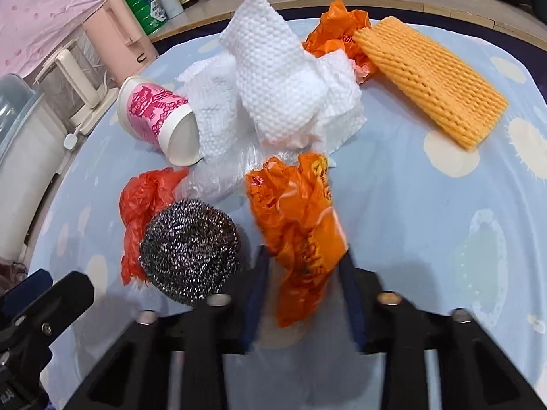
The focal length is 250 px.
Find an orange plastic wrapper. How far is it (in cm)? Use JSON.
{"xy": [299, 220], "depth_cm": 10.2}
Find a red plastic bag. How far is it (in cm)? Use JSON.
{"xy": [145, 196], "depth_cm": 14.6}
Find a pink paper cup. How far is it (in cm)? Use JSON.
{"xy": [156, 116], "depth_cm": 15.5}
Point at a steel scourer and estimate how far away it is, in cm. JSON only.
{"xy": [188, 247], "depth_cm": 10.8}
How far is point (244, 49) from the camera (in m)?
0.124
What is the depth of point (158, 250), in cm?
10.8
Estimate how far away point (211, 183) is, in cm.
15.0
